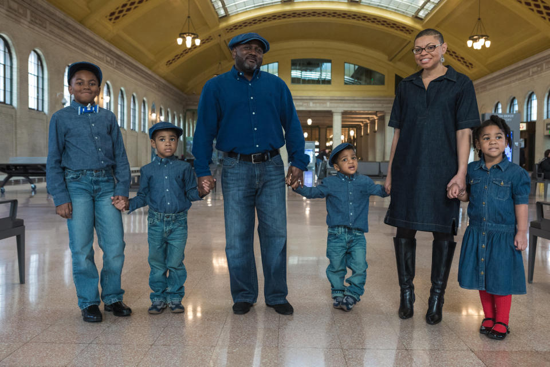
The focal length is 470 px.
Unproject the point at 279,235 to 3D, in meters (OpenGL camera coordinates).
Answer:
(0.03, -0.37, -3.37)

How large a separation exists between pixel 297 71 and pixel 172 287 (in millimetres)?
34961

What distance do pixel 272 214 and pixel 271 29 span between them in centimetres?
2991

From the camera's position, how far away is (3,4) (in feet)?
45.9

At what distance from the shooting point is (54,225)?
7.51 meters

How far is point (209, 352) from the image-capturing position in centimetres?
258

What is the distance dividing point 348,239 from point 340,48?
34.7 metres

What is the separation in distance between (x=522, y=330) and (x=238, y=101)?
235cm

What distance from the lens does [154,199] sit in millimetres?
3311

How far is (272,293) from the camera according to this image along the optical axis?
11.0ft

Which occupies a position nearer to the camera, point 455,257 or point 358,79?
point 455,257

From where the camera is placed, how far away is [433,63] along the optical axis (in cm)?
306

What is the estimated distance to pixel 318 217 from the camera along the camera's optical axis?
29.0 ft

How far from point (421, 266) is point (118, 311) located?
2969 millimetres

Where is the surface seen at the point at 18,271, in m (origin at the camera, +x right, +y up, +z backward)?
(-2.42, -0.83, -4.45)

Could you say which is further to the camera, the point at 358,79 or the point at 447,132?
the point at 358,79

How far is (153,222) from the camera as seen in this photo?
329cm

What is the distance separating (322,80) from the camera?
122 ft

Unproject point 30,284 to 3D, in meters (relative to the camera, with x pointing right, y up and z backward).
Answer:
(-2.07, -0.85, -3.99)

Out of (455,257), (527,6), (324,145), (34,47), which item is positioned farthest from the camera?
(324,145)

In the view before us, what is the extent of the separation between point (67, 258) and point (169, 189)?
2378 millimetres

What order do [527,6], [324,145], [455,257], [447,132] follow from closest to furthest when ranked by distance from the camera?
[447,132] < [455,257] < [527,6] < [324,145]

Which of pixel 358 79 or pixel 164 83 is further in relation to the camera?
pixel 358 79
